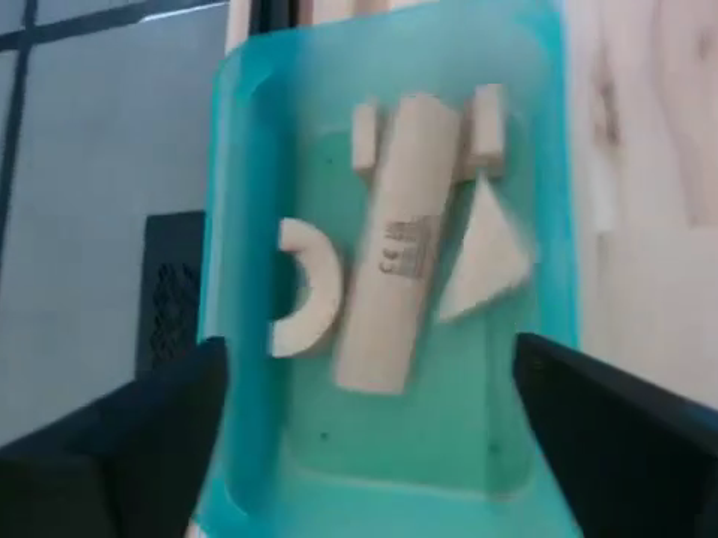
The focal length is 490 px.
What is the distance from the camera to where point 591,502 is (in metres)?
0.083

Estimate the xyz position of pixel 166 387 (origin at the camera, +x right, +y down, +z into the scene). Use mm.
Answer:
(-31, 19, 77)

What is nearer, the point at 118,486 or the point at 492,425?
the point at 118,486

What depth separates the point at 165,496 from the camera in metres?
0.074

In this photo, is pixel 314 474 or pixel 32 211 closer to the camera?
pixel 314 474

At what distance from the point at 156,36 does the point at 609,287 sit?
5.088 feet

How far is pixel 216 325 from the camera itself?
0.177 metres

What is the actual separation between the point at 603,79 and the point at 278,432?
206mm

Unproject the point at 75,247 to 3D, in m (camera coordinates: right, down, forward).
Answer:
(-0.829, -0.064, 1.356)

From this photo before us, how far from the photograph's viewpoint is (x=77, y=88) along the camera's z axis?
1457 mm

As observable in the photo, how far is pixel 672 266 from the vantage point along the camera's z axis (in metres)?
0.192

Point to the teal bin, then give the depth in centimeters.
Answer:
[320,419], 21.6 centimeters

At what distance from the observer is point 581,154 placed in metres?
0.208

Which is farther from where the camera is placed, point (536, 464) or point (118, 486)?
point (536, 464)

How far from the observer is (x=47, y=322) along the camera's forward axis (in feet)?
4.404

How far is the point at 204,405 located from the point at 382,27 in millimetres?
148

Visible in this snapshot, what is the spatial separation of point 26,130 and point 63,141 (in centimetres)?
18.3

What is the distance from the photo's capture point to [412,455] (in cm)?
20.4
